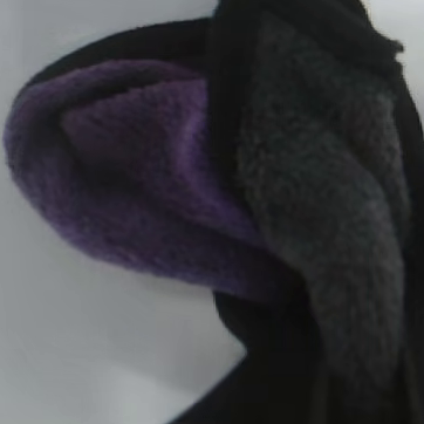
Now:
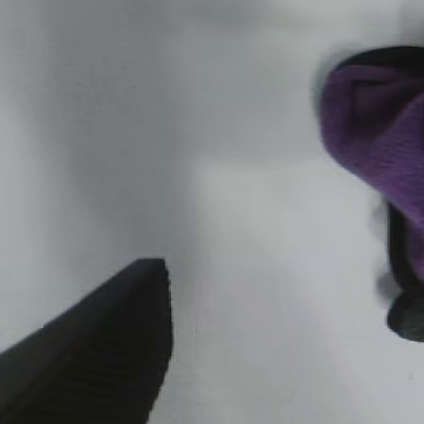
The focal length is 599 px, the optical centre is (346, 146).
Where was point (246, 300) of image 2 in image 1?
out of view
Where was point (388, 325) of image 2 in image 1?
out of view
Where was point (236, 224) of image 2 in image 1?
out of view
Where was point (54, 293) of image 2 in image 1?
out of view
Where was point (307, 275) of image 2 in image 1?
out of view
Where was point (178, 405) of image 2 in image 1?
out of view
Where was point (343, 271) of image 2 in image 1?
out of view
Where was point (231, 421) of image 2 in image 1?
out of view
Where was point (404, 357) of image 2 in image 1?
out of view
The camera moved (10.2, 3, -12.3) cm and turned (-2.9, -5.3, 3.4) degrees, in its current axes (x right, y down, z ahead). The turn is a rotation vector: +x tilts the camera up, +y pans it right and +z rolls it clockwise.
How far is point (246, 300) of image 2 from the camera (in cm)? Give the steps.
Same point in image 1: out of view, so can't triangulate
Depth ≈ 26.2 cm
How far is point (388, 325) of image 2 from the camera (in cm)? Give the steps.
Same point in image 1: out of view, so can't triangulate
Depth ≈ 24.0 cm
